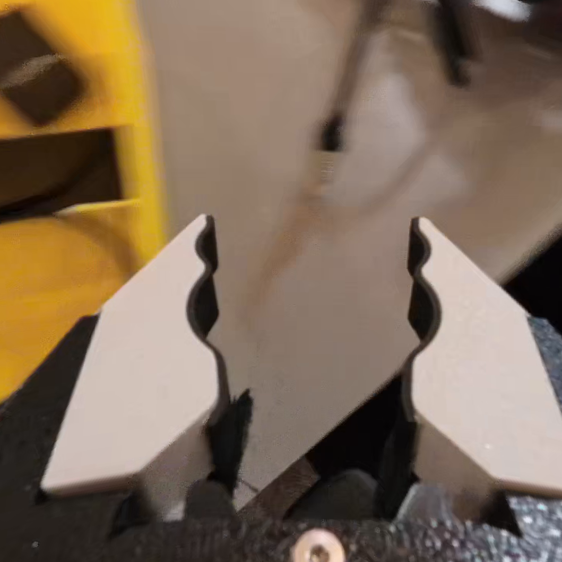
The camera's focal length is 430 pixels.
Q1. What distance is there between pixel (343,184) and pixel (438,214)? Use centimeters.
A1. Around 6.9 centimeters, point to point.

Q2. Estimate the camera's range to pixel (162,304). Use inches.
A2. About 3.8 inches from the camera.

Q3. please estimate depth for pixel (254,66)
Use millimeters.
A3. Roughly 331 millimeters.

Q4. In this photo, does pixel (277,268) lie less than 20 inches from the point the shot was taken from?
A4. yep

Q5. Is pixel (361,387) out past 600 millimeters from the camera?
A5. nope

